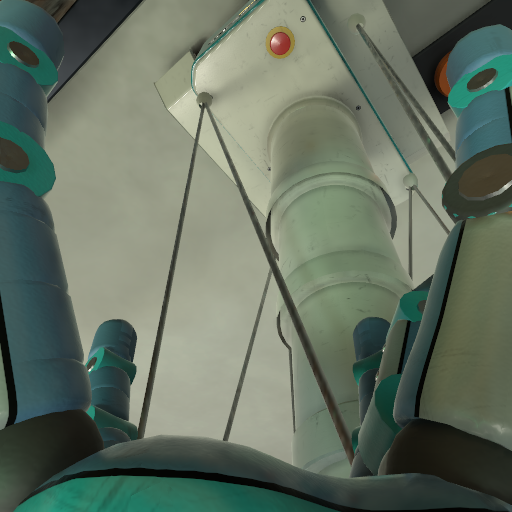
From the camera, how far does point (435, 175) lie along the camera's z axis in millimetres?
1081

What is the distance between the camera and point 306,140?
1.936ft

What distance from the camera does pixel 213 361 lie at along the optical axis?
62.82 inches

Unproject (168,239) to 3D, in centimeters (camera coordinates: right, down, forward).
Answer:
(-26.2, -4.9, 121.3)

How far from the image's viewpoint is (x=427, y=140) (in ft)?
1.076

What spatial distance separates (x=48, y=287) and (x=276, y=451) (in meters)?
2.266

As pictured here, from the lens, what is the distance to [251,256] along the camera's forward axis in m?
1.256

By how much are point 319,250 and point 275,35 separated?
0.416 m

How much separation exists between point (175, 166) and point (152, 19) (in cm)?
33.7

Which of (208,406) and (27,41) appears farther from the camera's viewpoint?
(208,406)

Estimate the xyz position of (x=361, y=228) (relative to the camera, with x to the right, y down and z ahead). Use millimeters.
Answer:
(112, -29, 431)

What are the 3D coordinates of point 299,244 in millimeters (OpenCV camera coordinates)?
(47, -13, 440)

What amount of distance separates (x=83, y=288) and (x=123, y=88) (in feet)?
2.270

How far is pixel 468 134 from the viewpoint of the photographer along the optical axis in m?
0.072

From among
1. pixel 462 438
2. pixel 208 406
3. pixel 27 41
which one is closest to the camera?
pixel 462 438

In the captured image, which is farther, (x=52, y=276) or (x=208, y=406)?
(x=208, y=406)

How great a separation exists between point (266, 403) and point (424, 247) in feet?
3.260

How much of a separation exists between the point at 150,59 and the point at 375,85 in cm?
48.9

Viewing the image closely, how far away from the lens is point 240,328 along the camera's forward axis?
1.471 m

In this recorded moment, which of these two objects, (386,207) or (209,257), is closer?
(386,207)

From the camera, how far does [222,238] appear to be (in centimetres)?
121.1

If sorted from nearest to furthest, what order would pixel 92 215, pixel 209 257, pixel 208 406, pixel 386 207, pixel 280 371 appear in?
pixel 386 207
pixel 92 215
pixel 209 257
pixel 280 371
pixel 208 406

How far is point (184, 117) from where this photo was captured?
33.46 inches
